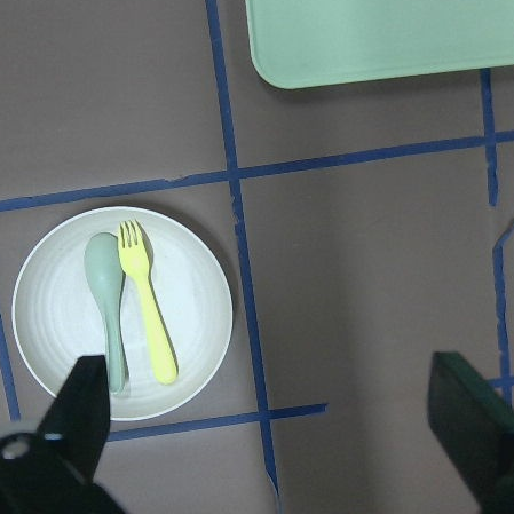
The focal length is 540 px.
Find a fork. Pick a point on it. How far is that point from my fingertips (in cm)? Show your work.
Where the fingertips would meet: at (267, 367), depth ≈ 15.9 cm
Fork: at (132, 250), depth ≈ 48.1 cm
Ahead = object depth − fingertip depth = 48.1 − 15.9 = 32.2 cm
Right of the fingertips ≈ -9.9 cm
Down from the fingertips ≈ -2.7 cm
Straight-line distance = √(ahead² + right² + down²) = √(32.2² + (-9.9)² + (-2.7)²) = 33.8 cm
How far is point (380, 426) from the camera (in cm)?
52.1
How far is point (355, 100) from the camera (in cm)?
48.3
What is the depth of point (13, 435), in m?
0.104
